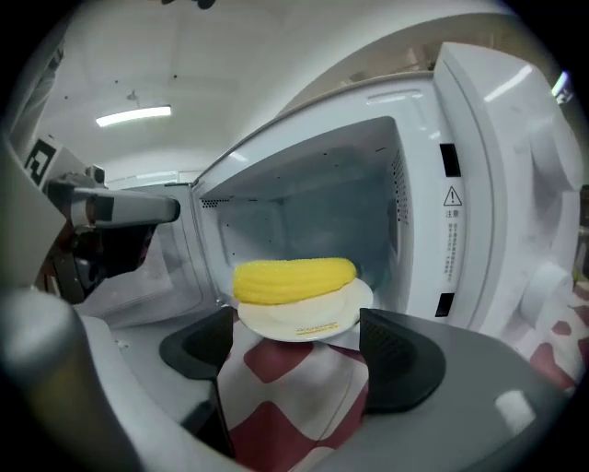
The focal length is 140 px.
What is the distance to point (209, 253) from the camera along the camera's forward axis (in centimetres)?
22.9

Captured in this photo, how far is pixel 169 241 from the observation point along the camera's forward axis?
0.184m

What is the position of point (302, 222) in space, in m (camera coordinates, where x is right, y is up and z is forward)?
(0.023, 0.050, 0.412)

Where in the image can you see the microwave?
(465, 185)

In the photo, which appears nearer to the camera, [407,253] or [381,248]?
[407,253]

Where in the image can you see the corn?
(294,279)

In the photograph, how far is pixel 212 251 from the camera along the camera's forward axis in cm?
23.4

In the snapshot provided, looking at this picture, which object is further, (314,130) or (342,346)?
(342,346)

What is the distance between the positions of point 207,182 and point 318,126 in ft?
0.585

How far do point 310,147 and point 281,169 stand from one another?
59mm

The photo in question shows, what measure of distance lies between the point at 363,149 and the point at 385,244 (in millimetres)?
255

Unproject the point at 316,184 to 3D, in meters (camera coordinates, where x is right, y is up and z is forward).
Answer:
(0.054, 0.137, 0.335)

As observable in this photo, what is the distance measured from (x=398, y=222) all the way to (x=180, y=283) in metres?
0.334

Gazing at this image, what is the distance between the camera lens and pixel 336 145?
0.113m

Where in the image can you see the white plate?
(308,324)

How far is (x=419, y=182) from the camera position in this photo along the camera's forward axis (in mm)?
69

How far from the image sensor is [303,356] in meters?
0.140

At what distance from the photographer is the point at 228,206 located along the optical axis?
27.0cm

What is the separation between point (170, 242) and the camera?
0.185 metres

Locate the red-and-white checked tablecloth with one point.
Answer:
(281, 410)

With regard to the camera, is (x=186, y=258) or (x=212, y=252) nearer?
(x=186, y=258)
